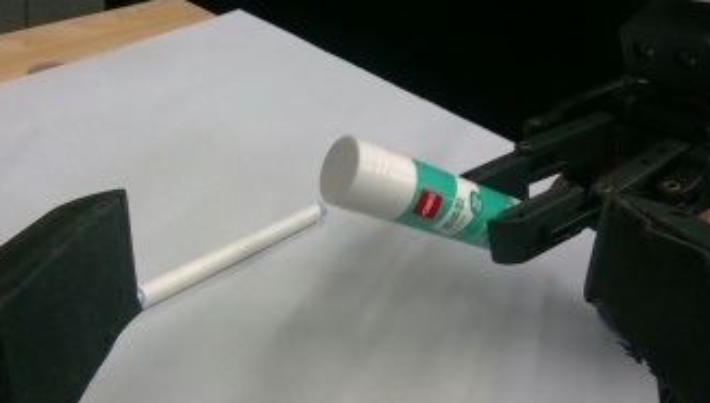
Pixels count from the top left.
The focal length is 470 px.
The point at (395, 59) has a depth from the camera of 113.9cm.
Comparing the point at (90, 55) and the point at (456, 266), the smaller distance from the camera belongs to the point at (456, 266).
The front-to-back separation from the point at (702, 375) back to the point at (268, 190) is 27.2cm.
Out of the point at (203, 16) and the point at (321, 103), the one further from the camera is the point at (203, 16).
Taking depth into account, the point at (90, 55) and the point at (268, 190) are 24.8cm apart.
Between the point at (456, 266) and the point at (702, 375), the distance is 28.0cm.
